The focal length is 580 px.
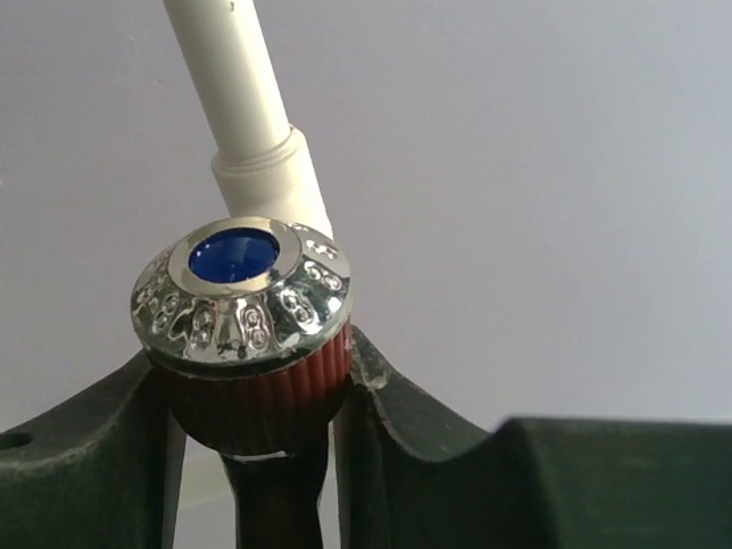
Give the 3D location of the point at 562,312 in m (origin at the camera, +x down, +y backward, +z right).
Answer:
(0.037, -0.597, 0.192)

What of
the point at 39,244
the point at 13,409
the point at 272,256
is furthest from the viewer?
the point at 13,409

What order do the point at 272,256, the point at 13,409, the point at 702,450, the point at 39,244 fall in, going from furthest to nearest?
1. the point at 13,409
2. the point at 39,244
3. the point at 272,256
4. the point at 702,450

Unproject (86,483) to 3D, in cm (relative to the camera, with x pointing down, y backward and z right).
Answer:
(2.3, -6.1, -3.1)

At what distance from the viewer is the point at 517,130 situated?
53.5 centimetres

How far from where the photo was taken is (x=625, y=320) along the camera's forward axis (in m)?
0.608

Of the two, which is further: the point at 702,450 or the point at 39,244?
the point at 39,244

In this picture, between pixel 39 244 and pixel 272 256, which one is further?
pixel 39 244

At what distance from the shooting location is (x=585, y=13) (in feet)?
1.674

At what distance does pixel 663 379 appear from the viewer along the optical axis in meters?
0.635

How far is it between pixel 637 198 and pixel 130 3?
1.594ft

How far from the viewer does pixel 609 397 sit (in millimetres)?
635

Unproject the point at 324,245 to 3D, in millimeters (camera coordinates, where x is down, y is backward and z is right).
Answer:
(-6, -112, -8)

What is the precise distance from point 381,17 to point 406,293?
0.250 metres

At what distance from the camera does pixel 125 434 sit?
0.079 metres

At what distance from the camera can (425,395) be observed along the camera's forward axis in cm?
9.6

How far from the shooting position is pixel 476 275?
57.1 centimetres

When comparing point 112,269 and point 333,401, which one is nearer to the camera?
point 333,401

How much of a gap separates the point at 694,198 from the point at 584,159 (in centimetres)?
11.5

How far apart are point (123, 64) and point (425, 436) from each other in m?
0.486

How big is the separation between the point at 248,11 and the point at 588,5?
43.9 cm

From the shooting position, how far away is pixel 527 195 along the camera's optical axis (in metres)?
0.554

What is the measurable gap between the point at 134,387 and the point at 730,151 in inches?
24.22
